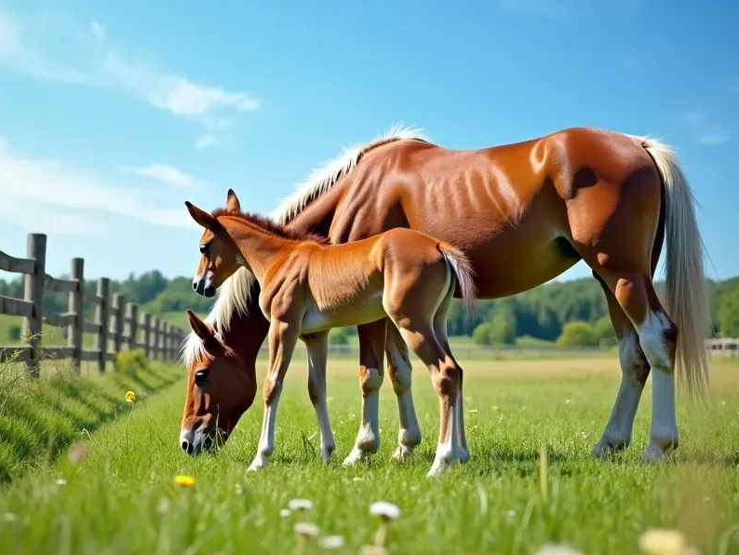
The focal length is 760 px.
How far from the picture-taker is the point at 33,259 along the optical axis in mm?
10733

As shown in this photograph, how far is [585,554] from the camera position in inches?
86.6

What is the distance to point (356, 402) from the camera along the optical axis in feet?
41.7

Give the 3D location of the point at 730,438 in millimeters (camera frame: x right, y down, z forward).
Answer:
(3032, 1349, 6374)

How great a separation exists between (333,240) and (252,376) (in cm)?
135

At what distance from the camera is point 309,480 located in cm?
402

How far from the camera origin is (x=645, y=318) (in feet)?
17.9

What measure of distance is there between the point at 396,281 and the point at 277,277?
1138 mm

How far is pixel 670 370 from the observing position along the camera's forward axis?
549 centimetres

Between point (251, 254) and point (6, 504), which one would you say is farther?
point (251, 254)

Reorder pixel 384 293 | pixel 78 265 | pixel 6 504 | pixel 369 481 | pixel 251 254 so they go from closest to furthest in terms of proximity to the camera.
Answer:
pixel 6 504 → pixel 369 481 → pixel 384 293 → pixel 251 254 → pixel 78 265

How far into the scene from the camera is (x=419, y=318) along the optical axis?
4766 millimetres

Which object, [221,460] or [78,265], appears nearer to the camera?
[221,460]

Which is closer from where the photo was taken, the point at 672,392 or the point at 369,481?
the point at 369,481

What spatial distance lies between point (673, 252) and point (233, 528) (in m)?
4.62

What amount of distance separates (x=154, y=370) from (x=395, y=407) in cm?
1016

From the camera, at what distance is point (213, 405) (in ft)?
20.5

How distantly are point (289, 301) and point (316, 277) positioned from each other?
265 millimetres

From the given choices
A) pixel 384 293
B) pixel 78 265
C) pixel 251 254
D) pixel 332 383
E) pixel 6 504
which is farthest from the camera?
pixel 332 383

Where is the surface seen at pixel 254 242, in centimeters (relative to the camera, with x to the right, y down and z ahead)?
(-89, -27, 591)

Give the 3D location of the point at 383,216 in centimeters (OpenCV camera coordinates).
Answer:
(12, -49, 613)

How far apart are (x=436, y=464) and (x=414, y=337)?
777 millimetres

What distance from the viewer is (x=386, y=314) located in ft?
17.3
